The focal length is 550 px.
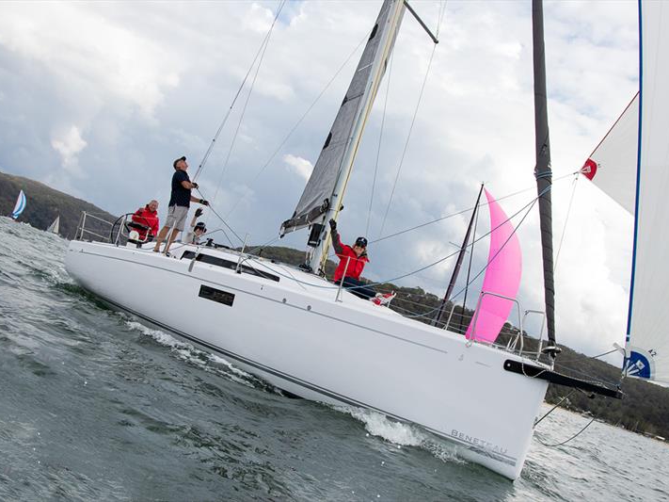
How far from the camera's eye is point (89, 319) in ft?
25.6

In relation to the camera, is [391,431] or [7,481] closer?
[7,481]

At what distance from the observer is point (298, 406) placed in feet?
20.2

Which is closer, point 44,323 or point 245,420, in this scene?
point 245,420

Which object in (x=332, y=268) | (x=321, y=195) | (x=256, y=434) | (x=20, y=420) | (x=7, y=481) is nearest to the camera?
(x=7, y=481)

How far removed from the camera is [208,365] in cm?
685

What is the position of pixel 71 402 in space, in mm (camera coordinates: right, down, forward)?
(-2055, 1181, 4271)

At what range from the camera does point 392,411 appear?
5902 millimetres

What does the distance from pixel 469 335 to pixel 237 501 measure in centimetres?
333

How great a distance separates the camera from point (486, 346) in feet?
19.5

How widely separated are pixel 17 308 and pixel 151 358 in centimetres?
216

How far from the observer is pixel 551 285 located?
254 inches

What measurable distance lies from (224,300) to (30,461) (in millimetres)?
3779

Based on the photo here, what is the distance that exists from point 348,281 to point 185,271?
219cm

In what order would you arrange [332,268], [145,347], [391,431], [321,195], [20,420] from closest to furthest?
[20,420] < [391,431] < [145,347] < [321,195] < [332,268]

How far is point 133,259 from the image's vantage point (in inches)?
320

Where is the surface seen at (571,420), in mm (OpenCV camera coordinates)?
(26478, 18917, 61136)

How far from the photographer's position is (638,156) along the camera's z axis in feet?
17.7

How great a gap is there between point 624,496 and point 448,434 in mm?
6537

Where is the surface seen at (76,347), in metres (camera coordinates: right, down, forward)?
(-2.84, 1.06, 6.03)

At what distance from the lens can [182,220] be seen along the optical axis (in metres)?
8.45

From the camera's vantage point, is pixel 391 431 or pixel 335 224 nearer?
pixel 391 431

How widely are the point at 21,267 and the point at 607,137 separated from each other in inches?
444
